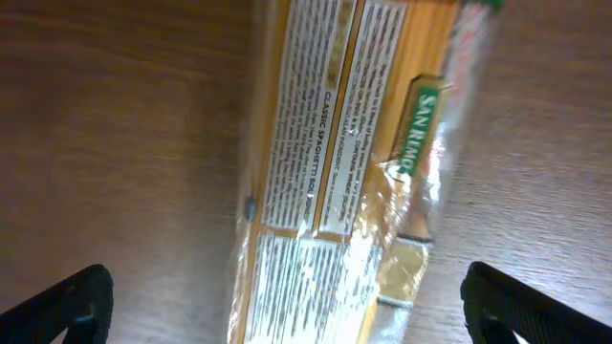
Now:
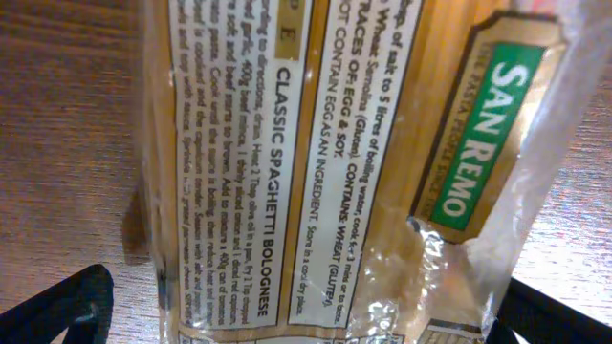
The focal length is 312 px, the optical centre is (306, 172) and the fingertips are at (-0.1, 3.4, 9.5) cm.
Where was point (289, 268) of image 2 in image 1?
[322, 196]
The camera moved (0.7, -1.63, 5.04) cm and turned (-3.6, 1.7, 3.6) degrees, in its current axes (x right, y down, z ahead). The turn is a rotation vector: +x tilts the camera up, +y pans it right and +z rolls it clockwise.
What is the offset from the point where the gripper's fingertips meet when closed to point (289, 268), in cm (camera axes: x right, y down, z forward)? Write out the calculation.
Match in image 1: (322, 196)
Lens distortion: small
Corrected for the turn = (322, 196) rotated by (3.6, -1.7, -3.6) degrees = (314, 176)
Disparity in y = 176 − 268 = -92 px
Pixels from centre = 176 − 172 = 4 px
Depth = (focal length × move down − pixels from centre × move ahead) / disparity = (312 × (-1.63) − 4 × 5.04) / (-92) = (-508.56 − 20.16) / (-92) = -528.72 / (-92) = 5.7 cm
Right of the camera = (x − centre x) × depth / focal length = (289 − 306) × 5.7 / 312 = -0.3 cm
Down from the camera = (y − centre y) × depth / focal length = (268 − 172) × 5.7 / 312 = 1.8 cm
Offset = (right, down, depth) − fingertips = (-0.3, 1.8, 5.7) − (-0.1, 3.4, 9.5) = (-0.2, -1.6, -3.8) cm
Between the fingers? no
